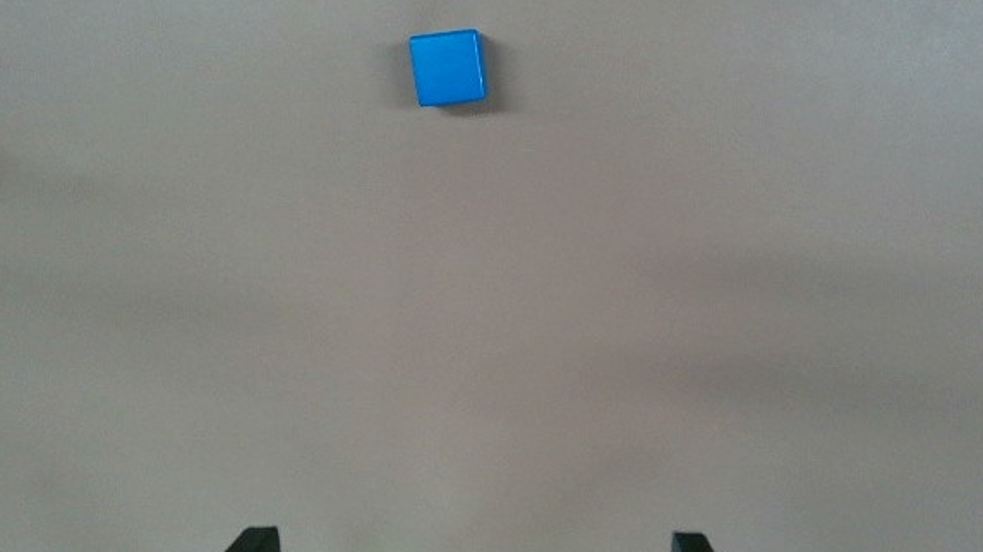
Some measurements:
Let's figure out how wide the blue cube seen at (448, 62) is. Report lengths in mm.
About 52 mm
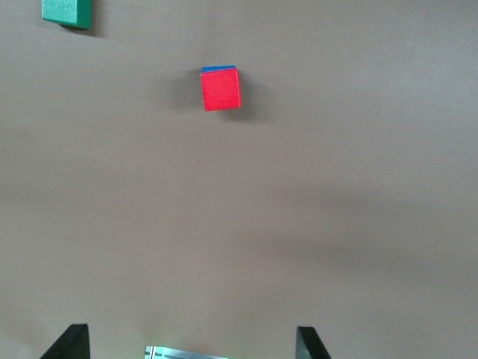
Let's figure out how wide the red block is. Report lengths in mm.
About 49 mm
